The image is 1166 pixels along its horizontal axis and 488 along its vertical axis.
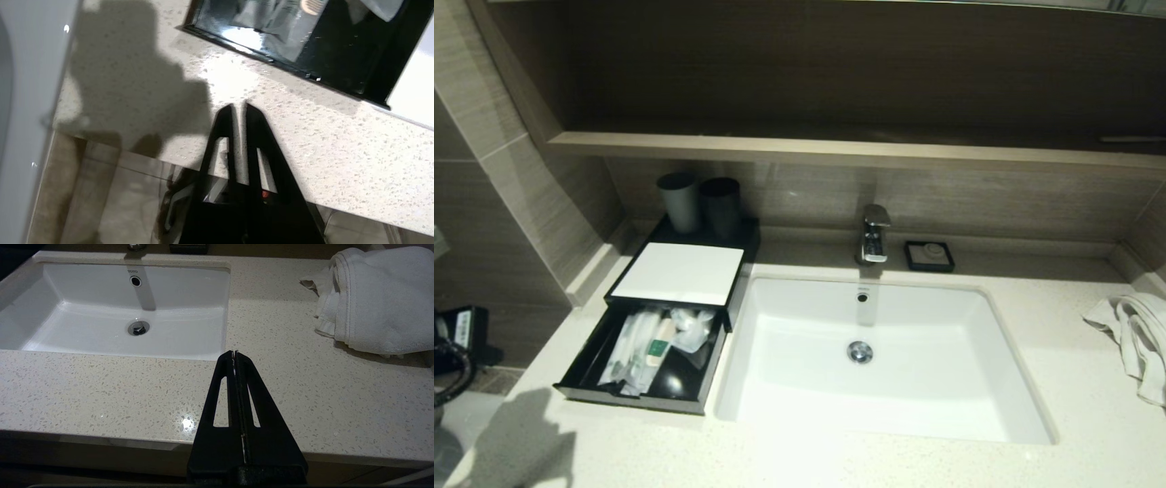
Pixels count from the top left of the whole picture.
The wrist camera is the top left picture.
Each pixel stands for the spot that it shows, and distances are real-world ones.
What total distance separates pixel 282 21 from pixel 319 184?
0.635 ft

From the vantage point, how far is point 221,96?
310 millimetres

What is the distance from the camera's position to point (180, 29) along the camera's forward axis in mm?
292

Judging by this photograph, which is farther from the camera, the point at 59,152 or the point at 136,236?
the point at 136,236

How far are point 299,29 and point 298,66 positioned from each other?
3.7 centimetres

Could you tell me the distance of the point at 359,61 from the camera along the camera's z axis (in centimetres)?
31.2

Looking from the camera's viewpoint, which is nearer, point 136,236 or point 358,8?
point 358,8

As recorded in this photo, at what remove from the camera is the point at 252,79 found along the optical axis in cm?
31.0

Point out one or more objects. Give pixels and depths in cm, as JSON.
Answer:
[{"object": "speckled counter", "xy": [330, 151], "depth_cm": 33.7}]

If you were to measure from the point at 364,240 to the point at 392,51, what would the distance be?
1.520 m

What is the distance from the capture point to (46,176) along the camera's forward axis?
22.30 inches

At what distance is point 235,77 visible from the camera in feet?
1.009

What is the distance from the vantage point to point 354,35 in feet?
1.006

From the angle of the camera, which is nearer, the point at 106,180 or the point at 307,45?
the point at 307,45

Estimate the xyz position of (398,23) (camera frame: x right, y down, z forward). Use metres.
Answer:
(0.184, -0.100, 0.296)

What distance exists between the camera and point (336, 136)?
13.13 inches

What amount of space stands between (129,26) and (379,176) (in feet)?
1.086

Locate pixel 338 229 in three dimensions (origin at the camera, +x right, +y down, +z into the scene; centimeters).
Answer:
(62.8, 55.4, 148.1)
